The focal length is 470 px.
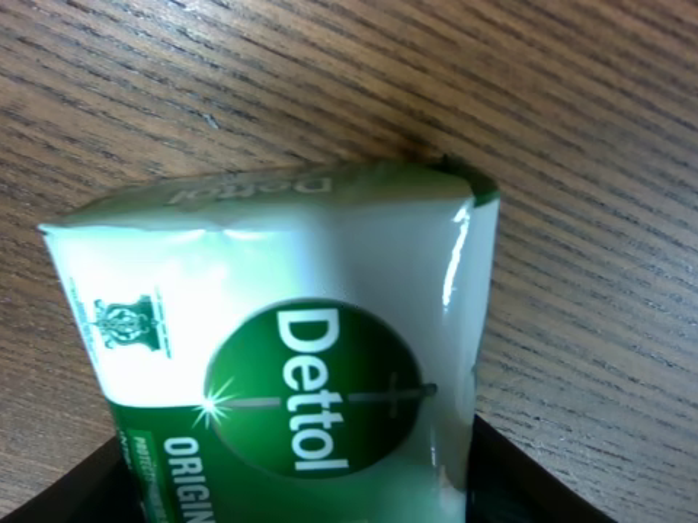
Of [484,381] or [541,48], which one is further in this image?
[484,381]

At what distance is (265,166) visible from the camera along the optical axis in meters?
0.08

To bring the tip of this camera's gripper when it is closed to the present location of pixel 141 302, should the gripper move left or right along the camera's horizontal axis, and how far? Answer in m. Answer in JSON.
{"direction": "left", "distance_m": 0.018}

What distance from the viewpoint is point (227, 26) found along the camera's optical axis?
73mm

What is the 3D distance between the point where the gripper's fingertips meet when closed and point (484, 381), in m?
0.04

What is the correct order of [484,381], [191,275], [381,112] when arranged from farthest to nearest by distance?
1. [484,381]
2. [381,112]
3. [191,275]

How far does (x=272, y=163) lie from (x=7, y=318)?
6.4cm

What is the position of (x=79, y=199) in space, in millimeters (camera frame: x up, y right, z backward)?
(11, -49, -82)

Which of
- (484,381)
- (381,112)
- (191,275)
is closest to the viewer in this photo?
(191,275)

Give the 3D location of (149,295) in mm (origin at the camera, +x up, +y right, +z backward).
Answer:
(-4, -26, -58)

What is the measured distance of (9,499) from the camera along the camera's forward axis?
4.28 inches

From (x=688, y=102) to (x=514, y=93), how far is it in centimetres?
2.8

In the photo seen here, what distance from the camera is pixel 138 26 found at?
2.84 inches

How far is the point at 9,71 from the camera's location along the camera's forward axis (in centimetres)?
7.3

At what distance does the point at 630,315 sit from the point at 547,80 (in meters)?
0.05

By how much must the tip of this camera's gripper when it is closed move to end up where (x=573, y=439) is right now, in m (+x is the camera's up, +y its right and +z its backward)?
(-0.005, 0.057, -0.010)

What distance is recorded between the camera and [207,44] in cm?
7.3

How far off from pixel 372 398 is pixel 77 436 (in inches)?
3.05

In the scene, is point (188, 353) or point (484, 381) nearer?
point (188, 353)

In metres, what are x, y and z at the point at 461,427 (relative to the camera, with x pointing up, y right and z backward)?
(-0.024, 0.016, -0.070)

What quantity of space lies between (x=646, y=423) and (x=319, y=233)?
8.9 centimetres

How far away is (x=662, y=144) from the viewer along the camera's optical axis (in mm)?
82

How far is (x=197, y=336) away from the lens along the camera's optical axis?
0.06m

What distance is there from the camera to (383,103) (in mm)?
78

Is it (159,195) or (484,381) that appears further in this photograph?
(484,381)

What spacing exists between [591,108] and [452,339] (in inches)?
1.82

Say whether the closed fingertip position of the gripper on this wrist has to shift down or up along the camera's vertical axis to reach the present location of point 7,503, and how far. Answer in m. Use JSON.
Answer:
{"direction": "down", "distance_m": 0.026}
